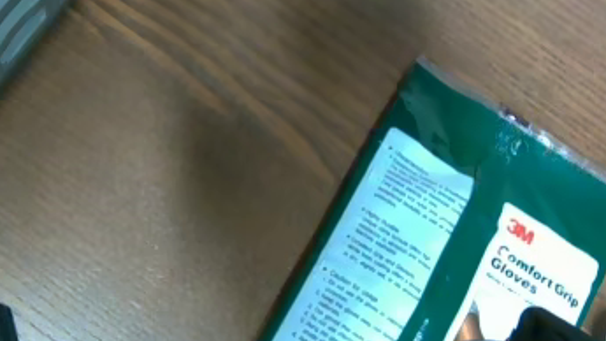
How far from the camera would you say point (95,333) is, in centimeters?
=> 25.1 cm
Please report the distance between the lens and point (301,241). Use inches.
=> 11.0 in
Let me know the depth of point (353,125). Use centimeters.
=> 29.7 cm
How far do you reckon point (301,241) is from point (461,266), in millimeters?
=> 78 mm
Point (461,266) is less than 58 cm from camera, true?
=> yes
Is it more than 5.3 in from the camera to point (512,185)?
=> yes
